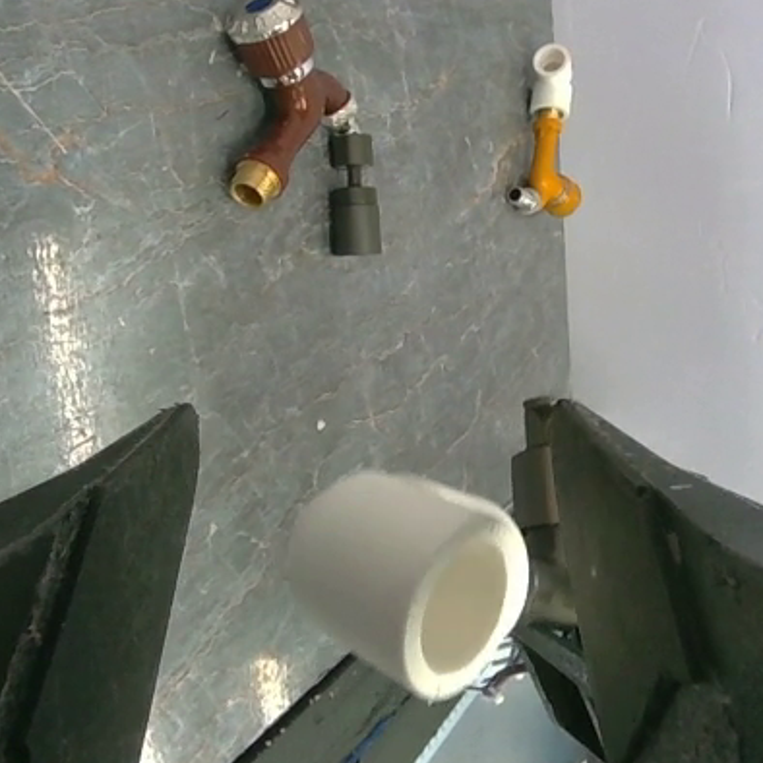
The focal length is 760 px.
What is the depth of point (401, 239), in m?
0.53
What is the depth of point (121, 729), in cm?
10.4
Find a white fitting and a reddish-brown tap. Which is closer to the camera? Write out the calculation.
White fitting: pixel (550, 62), depth ≈ 71.7 cm
Reddish-brown tap: pixel (270, 33), depth ≈ 35.9 cm
Comparison: 35.9 < 71.7
Answer: reddish-brown tap
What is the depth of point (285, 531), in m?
0.42
